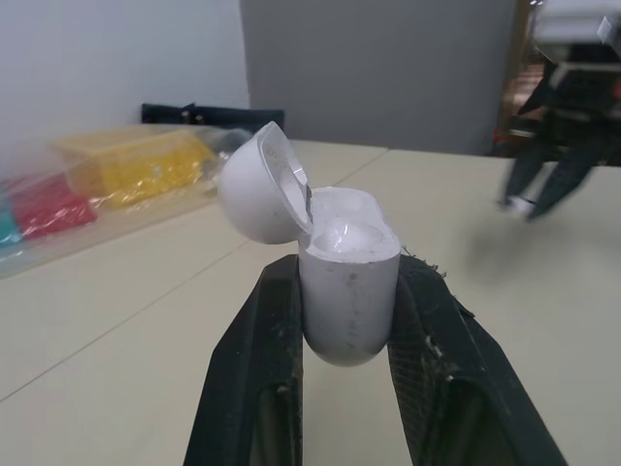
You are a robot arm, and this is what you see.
Query: Tell me which of the point at (43, 237) and the point at (255, 291) is more distant from the lens.
Result: The point at (43, 237) is further away.
Query: depth from camera for the point at (426, 316)
Result: It's 66 mm away.
Query: Report the depth value at the point at (288, 338).
Result: I'd estimate 63 mm.
Query: I want to know how far the point at (226, 354) is from the point at (255, 291).
Result: Straight line: 14 mm.
Query: What's the distance to the point at (256, 236) from the camera position?
Result: Around 80 mm.
Query: What's the straight distance from the point at (288, 338) over to the point at (256, 236)?
Result: Just about 25 mm.
